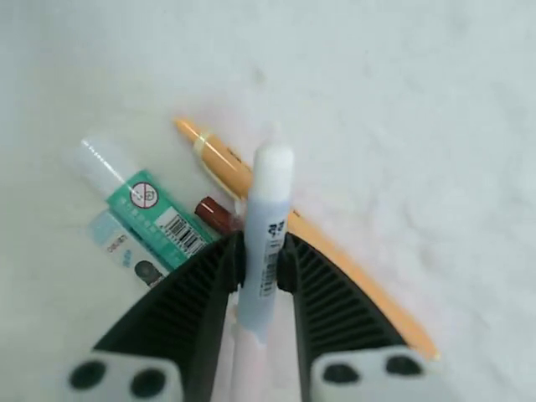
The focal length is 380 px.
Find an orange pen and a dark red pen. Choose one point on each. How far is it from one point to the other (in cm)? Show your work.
Orange pen: pixel (343, 255), depth ~ 17.3 cm
Dark red pen: pixel (213, 213), depth ~ 16.7 cm
Difference across the image ~ 6.2 cm
Depth difference = 17.3 - 16.7 = 0.6 cm
Total distance = sqrt(difference across the image**2 + depth difference**2) = sqrt(6.2**2 + 0.6**2) = 6.2 cm
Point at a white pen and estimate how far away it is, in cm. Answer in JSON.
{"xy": [270, 202], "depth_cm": 13.0}
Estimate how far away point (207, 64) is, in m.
0.158
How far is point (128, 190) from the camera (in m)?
0.152
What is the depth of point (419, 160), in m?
0.159
